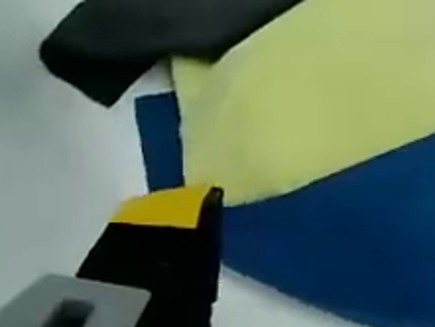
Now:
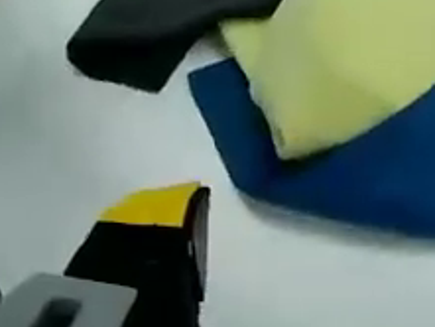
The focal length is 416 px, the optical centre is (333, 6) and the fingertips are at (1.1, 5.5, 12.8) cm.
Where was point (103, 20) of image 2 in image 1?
[74, 28]
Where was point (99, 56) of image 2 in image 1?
[65, 62]
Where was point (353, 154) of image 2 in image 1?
[250, 217]
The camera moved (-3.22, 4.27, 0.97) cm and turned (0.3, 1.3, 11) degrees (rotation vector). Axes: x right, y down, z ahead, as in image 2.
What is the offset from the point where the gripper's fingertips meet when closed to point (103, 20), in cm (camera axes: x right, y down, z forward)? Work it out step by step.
Same point in image 1: (74, 28)
Lens distortion: too large to triangulate
Depth: about 24.8 cm
Right of the camera: about -15.4 cm
Down from the camera: about 1.0 cm
From the fingertips = (right, down, depth) - fingertips = (-15.4, 1.0, 24.8) - (1.1, 5.5, 12.8) = (-16.5, -4.5, 12.0) cm
Between the fingers? no
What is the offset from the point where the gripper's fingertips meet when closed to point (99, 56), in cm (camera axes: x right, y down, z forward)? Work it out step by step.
Same point in image 1: (65, 62)
Lens distortion: too large to triangulate
Depth: about 23.4 cm
Right of the camera: about -15.0 cm
Down from the camera: about 3.2 cm
From the fingertips = (right, down, depth) - fingertips = (-15.0, 3.2, 23.4) - (1.1, 5.5, 12.8) = (-16.1, -2.3, 10.6) cm
Between the fingers? no
